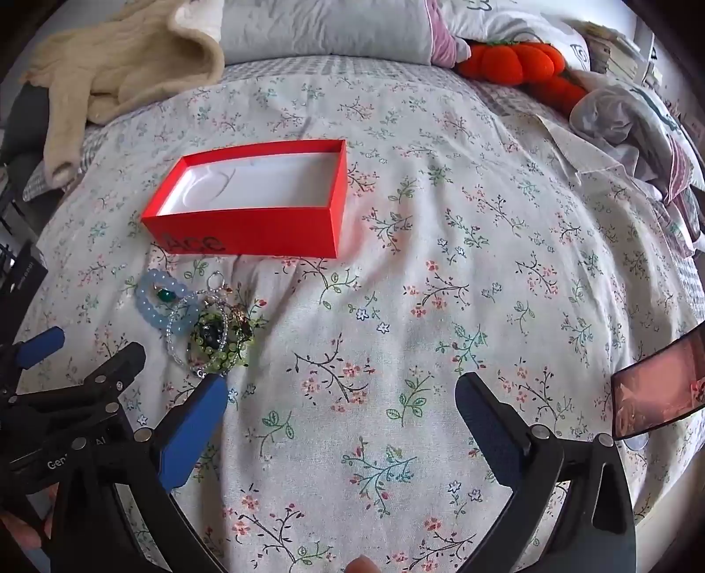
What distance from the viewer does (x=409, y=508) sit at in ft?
0.422

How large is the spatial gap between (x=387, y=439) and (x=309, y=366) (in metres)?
0.070

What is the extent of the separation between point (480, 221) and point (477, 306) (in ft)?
0.331

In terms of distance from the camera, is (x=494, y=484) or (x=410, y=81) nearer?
(x=494, y=484)

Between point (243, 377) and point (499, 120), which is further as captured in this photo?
point (499, 120)

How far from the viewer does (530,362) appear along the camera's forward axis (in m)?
0.176

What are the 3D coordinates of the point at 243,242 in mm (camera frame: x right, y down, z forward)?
(-84, -46, 210)

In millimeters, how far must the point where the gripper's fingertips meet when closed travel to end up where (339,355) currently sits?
53

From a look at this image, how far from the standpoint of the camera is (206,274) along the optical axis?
8.67 inches

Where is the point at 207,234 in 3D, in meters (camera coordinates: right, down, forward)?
(-0.116, -0.053, 0.204)

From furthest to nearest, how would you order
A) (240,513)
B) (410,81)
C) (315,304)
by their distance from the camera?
1. (410,81)
2. (315,304)
3. (240,513)

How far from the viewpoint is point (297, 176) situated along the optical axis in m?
0.220

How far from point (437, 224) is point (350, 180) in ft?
0.330

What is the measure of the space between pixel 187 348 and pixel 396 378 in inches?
6.39

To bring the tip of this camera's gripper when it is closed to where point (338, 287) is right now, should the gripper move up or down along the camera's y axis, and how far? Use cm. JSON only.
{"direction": "up", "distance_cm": 4.5}

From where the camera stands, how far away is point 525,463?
0.053m

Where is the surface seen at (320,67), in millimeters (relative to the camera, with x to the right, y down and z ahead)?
(-50, -487, 417)

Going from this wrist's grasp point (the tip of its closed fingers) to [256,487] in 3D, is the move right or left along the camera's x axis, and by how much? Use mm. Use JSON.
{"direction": "left", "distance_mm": 55}

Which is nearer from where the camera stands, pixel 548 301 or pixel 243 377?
pixel 243 377

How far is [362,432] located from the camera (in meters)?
0.152

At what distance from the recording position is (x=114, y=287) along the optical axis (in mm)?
210

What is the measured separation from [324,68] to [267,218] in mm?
473

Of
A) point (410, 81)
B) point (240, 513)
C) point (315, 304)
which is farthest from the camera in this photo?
point (410, 81)

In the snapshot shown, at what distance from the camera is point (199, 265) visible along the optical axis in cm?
22.3

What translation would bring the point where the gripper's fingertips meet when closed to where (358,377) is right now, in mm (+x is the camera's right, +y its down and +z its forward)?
(8, 16, 44)

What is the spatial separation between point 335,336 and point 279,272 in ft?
0.224

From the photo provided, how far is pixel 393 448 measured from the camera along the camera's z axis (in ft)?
0.484
